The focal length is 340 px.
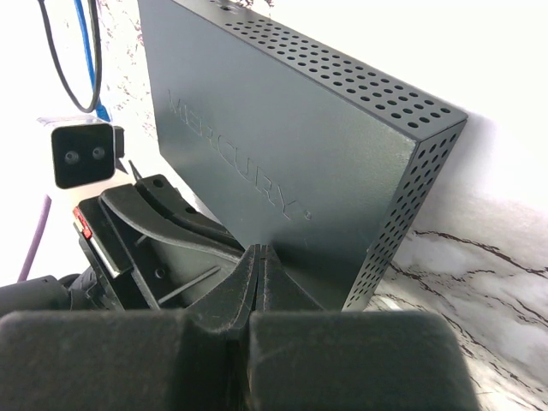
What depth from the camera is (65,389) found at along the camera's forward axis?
1.16 inches

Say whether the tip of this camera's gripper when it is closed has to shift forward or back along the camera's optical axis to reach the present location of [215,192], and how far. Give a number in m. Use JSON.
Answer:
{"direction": "forward", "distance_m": 0.025}

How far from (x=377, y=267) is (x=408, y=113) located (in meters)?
0.056

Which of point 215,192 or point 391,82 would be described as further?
point 215,192

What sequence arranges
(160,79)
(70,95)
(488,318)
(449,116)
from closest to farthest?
(449,116) → (488,318) → (160,79) → (70,95)

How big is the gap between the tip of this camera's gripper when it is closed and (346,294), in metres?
0.046

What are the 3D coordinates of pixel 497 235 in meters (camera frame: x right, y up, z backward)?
(0.062, -0.008, -0.093)

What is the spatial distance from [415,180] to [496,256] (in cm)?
3.5

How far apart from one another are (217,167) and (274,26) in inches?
2.60

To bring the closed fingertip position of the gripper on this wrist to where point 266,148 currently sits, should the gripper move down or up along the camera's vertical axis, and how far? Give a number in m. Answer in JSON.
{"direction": "up", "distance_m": 0.041}

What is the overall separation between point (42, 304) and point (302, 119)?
0.229m

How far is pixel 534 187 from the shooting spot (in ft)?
0.268

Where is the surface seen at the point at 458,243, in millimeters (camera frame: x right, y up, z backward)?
(57, -11, -104)

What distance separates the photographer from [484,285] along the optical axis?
10.2 centimetres

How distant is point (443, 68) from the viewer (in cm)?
8.8

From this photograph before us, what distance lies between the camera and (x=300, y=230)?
0.125 meters

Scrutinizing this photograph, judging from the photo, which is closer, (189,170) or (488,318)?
(488,318)

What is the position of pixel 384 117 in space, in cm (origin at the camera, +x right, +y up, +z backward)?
(2.6, 2.1, -8.0)

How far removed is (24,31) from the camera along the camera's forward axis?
470 mm

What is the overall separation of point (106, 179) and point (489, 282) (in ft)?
0.772

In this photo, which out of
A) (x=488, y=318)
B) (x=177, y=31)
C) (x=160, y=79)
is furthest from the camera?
(x=160, y=79)

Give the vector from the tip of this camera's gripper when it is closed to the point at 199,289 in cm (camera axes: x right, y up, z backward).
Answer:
(-3.8, -2.8, -4.5)

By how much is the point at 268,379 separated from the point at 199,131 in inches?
5.70

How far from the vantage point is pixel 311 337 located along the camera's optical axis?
0.105 feet

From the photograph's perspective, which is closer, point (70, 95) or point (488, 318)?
point (488, 318)

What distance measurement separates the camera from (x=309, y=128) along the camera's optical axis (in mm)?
99

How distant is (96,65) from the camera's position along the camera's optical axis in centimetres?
32.1
